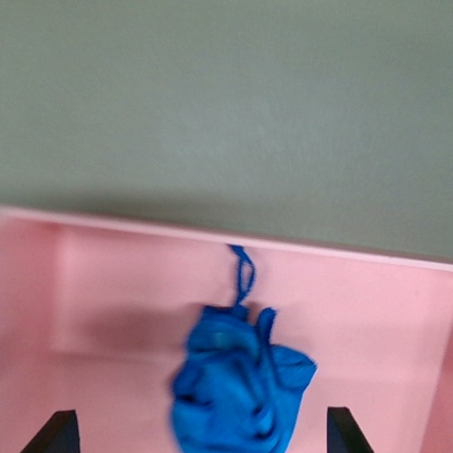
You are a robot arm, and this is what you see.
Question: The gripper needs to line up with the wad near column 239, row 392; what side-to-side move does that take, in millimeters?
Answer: Roughly 17 mm right for the wad near column 239, row 392.

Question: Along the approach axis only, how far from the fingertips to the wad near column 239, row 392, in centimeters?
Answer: 9.8 cm or so.

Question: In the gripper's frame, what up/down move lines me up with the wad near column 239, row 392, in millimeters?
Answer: You'd move 34 mm down.

